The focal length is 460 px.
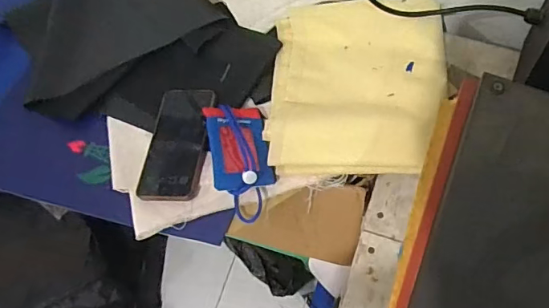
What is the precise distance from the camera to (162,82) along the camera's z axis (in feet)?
2.38

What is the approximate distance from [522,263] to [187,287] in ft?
3.17

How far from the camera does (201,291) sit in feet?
3.95

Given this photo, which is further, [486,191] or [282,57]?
[282,57]

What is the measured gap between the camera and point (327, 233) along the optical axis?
658 mm

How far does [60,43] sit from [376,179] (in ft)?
1.69

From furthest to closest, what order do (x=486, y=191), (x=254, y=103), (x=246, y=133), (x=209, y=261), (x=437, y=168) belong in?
(x=209, y=261) > (x=254, y=103) > (x=246, y=133) > (x=437, y=168) > (x=486, y=191)

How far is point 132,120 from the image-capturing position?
72.8cm

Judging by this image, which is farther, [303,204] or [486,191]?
[303,204]

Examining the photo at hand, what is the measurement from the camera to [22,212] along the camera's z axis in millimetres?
1227

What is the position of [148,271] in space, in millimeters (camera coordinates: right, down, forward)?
(-304, 294, 1229)

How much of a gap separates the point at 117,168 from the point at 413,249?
0.42 m

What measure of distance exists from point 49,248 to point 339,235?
2.448ft

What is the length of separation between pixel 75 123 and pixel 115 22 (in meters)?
0.17

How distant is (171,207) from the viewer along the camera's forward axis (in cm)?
62.7

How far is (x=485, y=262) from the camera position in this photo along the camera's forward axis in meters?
0.40

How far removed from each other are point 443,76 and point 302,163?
0.747 feet

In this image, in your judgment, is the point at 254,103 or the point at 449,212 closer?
the point at 449,212

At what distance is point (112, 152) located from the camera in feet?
2.25

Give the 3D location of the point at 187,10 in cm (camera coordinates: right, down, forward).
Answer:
(-13.3, -22.9, 76.4)

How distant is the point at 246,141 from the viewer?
2.004ft

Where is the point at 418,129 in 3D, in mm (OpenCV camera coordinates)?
(187, -32, 575)

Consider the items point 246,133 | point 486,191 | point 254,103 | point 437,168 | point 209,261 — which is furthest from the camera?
point 209,261
